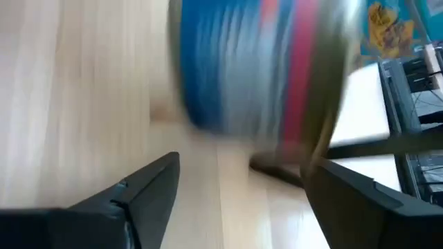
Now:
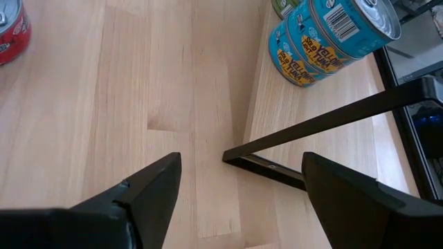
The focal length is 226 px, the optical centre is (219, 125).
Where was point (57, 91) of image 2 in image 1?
out of view
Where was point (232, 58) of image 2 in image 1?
hidden
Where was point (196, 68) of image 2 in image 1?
hidden
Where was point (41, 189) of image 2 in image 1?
out of view
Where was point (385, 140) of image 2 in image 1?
hidden
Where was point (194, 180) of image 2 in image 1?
[220, 198]
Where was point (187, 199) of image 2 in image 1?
[212, 228]
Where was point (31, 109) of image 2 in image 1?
out of view
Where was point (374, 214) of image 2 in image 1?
on the gripper
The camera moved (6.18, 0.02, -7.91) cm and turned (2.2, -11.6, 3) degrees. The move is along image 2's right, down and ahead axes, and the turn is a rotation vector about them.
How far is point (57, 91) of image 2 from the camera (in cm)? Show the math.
Match in image 1: out of view, so can't triangulate
Estimated depth ≈ 20.2 cm
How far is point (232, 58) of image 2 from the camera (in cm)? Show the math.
Match in image 1: hidden, so can't triangulate
Estimated depth ≈ 31.1 cm
